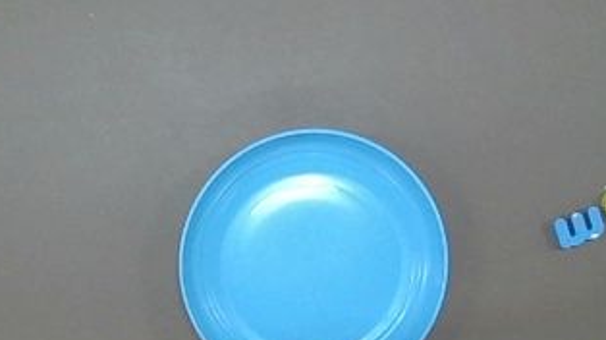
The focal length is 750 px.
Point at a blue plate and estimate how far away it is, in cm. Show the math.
Pixel: (313, 255)
Edge pixels: (180, 263), (446, 263)
Span in the image = 446 - 180 = 266 px
Real span ≈ 19.6 cm
Depth = focal length * real span / span in the image = 750 * 19.6 / 266 = 55.3 cm
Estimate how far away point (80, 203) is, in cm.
56.7
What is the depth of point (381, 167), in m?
0.551
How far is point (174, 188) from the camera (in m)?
0.567
